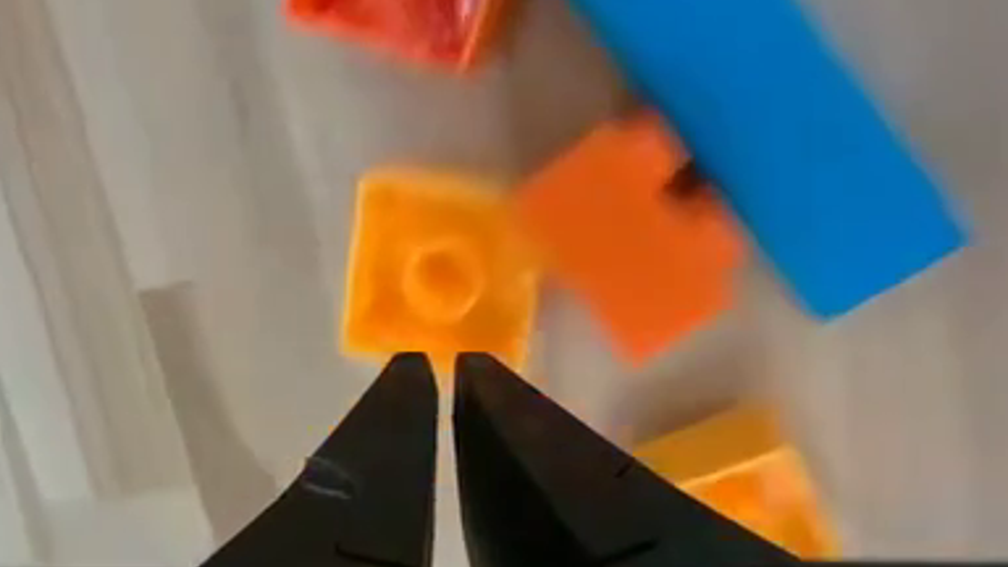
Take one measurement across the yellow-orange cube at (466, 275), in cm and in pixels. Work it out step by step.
Physical size ≈ 3.3 cm
Endpoints: (348, 257), (540, 287)
Size in the image = √((540 - 348)² + (287 - 257)²) = 194 px
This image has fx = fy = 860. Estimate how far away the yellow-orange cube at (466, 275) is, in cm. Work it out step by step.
Distance from the camera = focal length × physical size / size in the image = 860 × 3.3 / 194 = 14.6 cm
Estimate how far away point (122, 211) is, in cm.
18.3
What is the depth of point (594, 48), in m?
0.148
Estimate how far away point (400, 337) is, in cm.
14.6
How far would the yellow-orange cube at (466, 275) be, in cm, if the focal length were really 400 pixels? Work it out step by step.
Distance from the camera = focal length × physical size / size in the image = 400 × 3.3 / 194 = 6.8 cm
